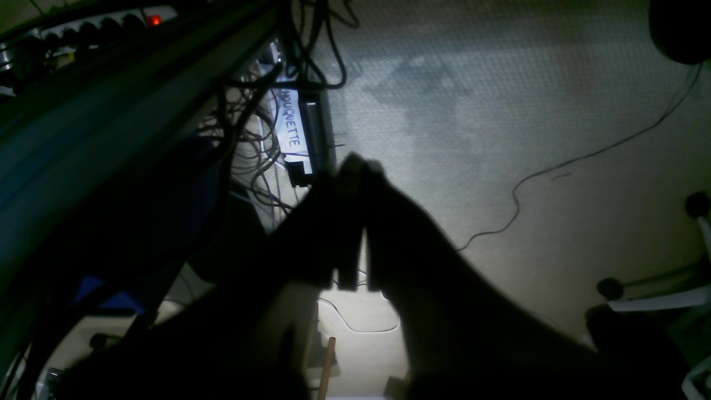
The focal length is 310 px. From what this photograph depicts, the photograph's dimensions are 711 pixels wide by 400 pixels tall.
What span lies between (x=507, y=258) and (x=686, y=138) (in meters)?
0.50

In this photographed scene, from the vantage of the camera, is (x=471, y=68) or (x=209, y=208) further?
(x=471, y=68)

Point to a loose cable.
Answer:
[564, 164]

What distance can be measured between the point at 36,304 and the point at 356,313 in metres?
1.00

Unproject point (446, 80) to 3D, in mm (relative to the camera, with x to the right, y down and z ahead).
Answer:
(190, -251, 638)

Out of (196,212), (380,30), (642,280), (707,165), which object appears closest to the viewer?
(196,212)

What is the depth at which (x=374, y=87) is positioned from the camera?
0.65 m

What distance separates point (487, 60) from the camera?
613 millimetres

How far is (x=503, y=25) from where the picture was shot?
1.898 feet

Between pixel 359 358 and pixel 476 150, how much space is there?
92.1 centimetres

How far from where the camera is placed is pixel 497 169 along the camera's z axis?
0.75 m

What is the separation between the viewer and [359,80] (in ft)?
2.10

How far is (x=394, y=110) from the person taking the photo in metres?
0.68

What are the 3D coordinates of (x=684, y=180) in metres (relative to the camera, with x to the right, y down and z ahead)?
(0.834, -0.050, 0.760)

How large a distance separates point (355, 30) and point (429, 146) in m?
0.30

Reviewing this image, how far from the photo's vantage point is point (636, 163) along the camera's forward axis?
28.84 inches

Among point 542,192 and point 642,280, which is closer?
point 542,192

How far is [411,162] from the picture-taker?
0.75 meters
